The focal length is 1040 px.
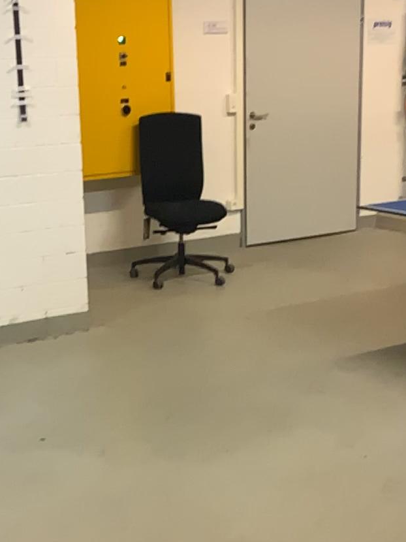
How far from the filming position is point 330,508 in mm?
3486

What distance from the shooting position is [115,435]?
420 centimetres

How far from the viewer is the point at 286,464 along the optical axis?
3.86 metres

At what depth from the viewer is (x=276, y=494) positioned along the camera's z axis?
361cm
